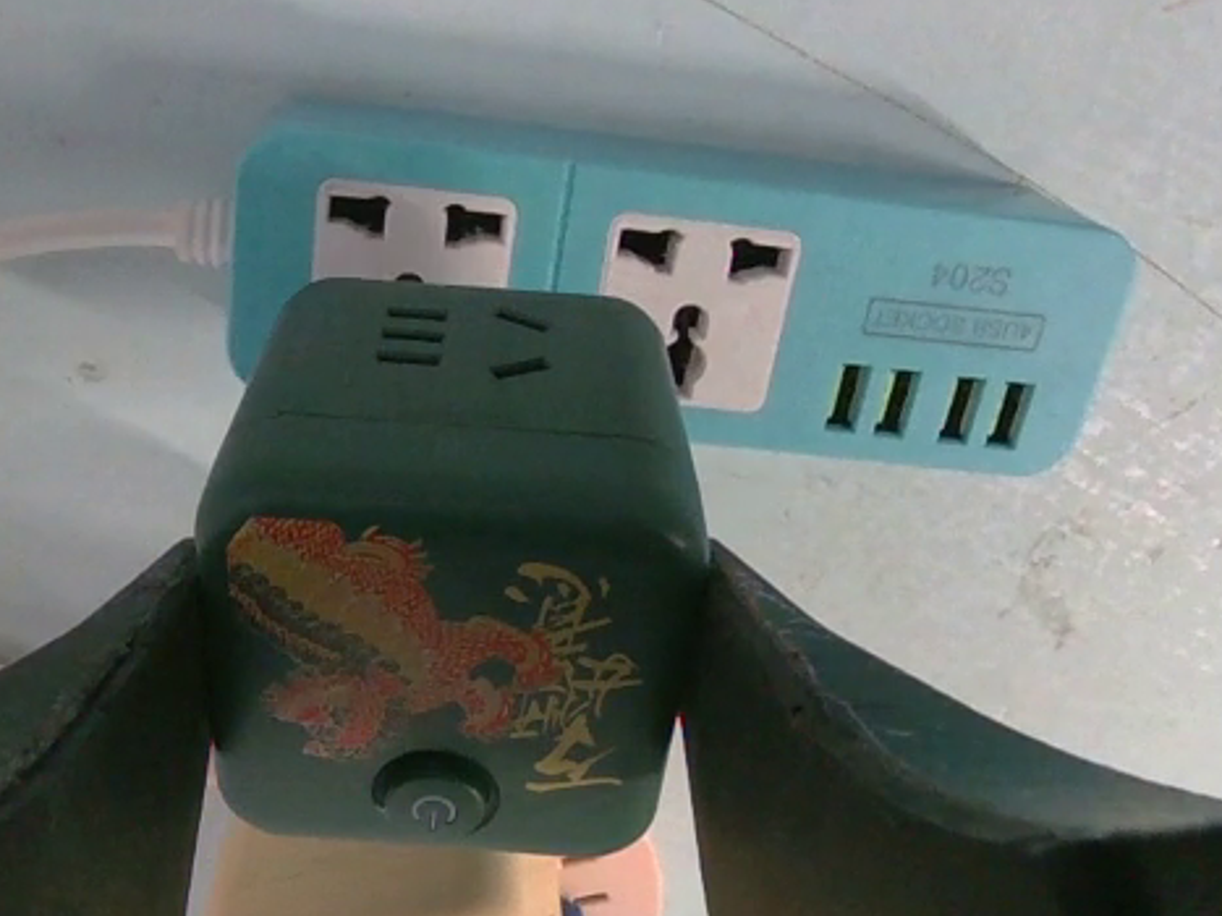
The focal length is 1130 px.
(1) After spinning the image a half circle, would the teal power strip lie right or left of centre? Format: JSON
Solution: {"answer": "left"}
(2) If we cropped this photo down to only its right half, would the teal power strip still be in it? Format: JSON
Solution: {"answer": "yes"}
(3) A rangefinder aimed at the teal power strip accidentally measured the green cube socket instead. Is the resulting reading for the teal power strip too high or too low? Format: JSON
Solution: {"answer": "too low"}
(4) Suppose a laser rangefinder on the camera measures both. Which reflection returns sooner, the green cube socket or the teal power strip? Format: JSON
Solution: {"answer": "the green cube socket"}
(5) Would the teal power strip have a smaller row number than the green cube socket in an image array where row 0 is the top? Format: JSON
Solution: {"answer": "yes"}
